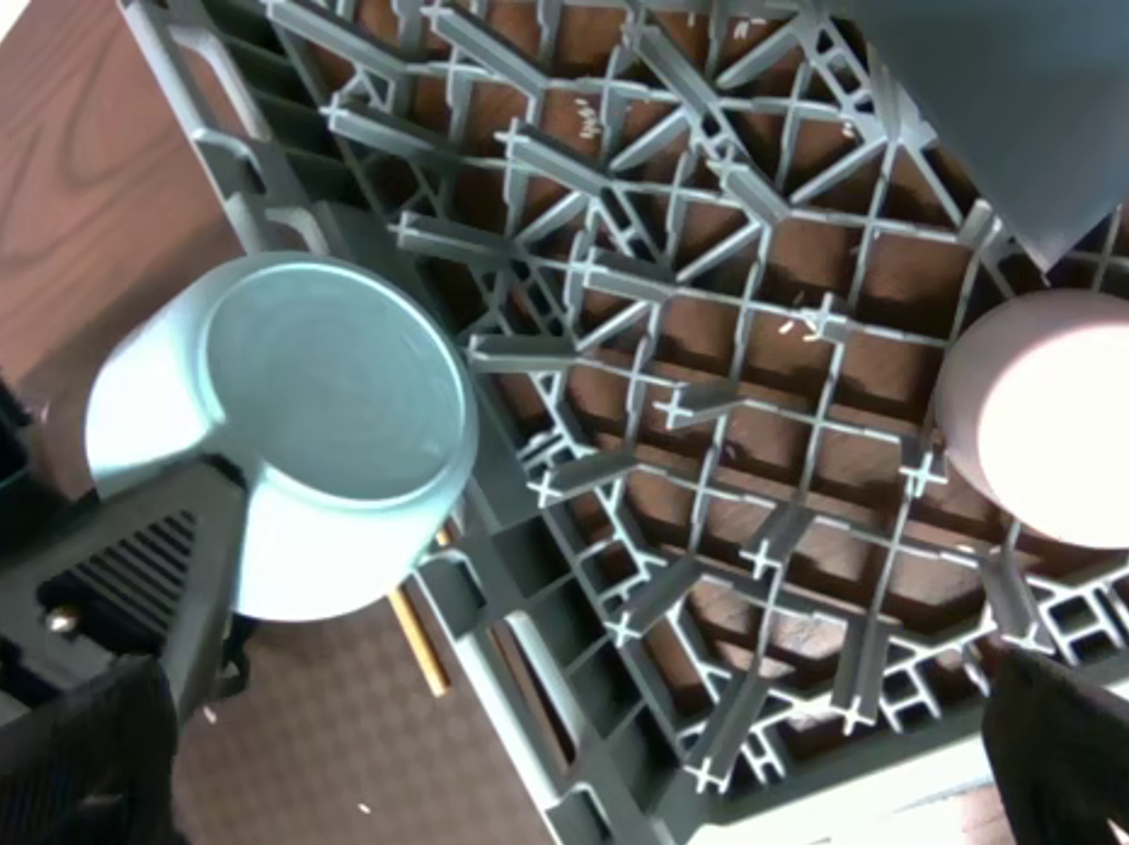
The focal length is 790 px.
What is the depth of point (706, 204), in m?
0.32
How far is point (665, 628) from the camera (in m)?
0.35
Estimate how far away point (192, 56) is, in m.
0.34
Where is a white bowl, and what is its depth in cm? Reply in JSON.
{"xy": [289, 374], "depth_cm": 22.4}
